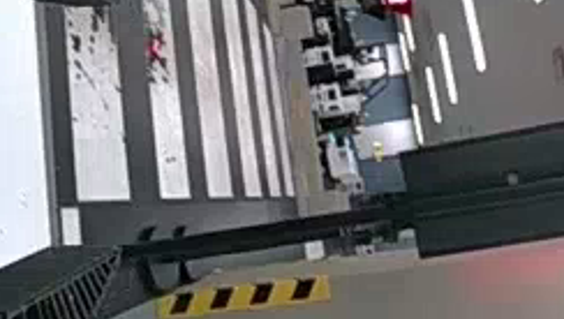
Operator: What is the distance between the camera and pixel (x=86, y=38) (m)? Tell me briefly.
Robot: 2.11 m or so.
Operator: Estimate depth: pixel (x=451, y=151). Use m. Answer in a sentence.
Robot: That's 1.54 m.
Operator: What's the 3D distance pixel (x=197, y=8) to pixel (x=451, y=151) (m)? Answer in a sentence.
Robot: My estimate is 2.73 m.
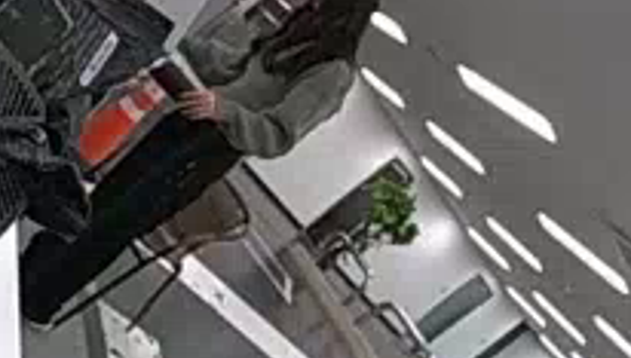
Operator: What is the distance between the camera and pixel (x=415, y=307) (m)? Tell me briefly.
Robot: 7.62 m or so.
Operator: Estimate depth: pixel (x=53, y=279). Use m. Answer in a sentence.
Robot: That's 2.07 m.
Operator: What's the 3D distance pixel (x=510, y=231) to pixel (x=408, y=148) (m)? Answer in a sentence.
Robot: My estimate is 1.40 m.
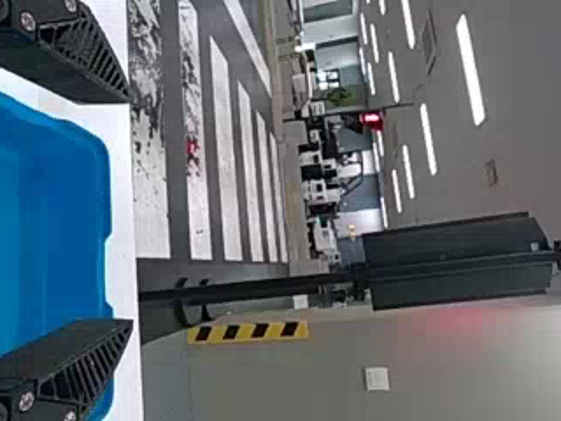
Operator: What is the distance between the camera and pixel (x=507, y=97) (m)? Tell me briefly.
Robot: 3.45 m or so.
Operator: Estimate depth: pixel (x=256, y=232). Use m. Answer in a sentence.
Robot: That's 4.79 m.
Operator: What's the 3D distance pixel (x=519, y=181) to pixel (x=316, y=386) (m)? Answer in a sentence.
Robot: My estimate is 2.51 m.
